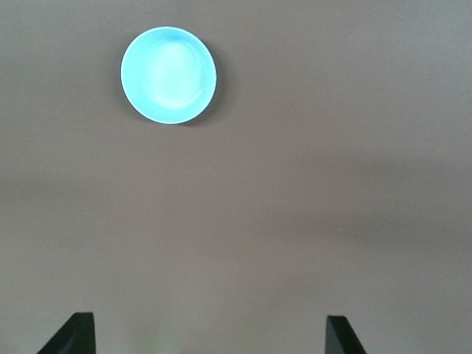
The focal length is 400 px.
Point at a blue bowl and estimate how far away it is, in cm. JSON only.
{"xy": [168, 64], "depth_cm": 53.0}
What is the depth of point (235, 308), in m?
0.655
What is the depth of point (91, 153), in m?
0.569
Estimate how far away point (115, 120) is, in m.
0.555
